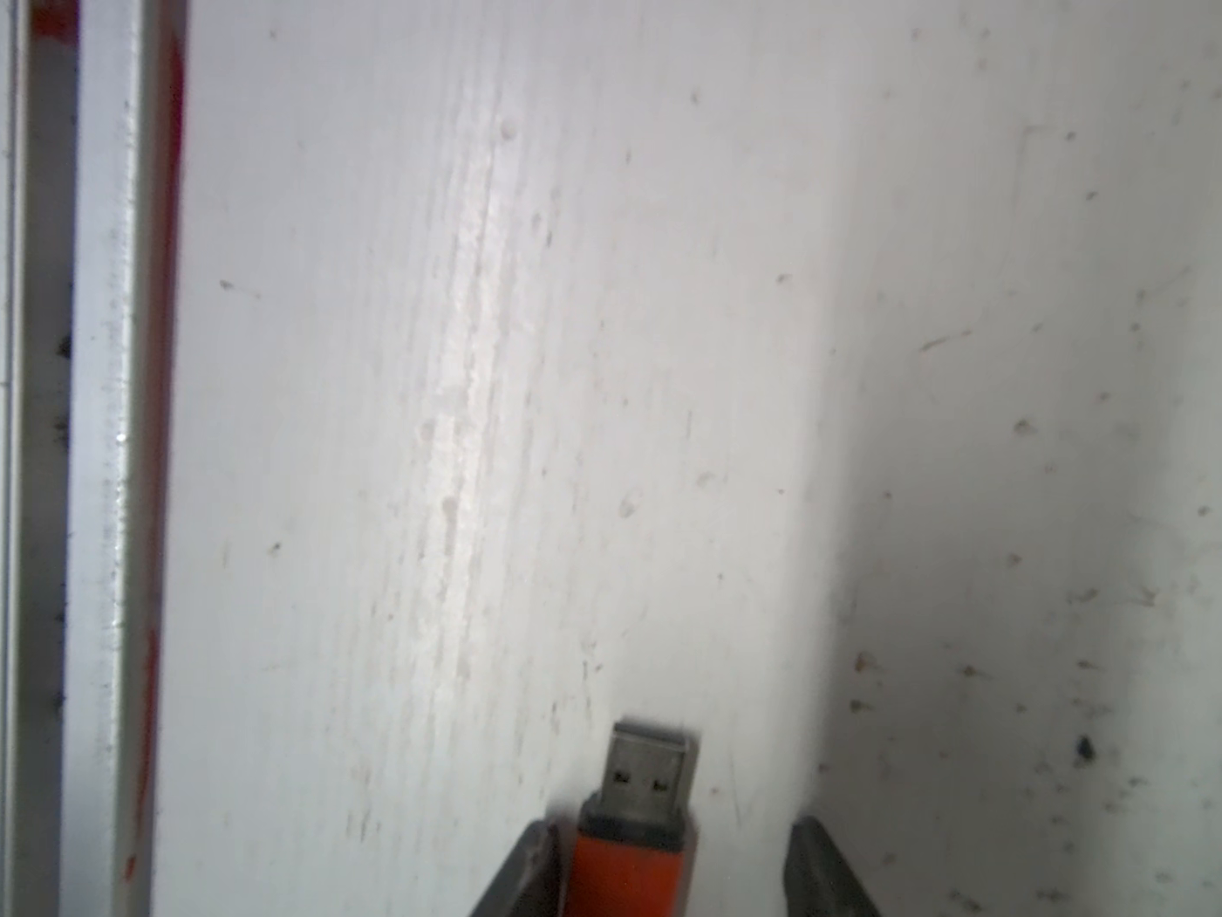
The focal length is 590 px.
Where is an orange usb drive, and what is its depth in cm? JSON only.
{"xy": [631, 826], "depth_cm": 9.0}
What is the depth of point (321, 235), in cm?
8.9
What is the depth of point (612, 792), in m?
0.09
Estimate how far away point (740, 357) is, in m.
0.09
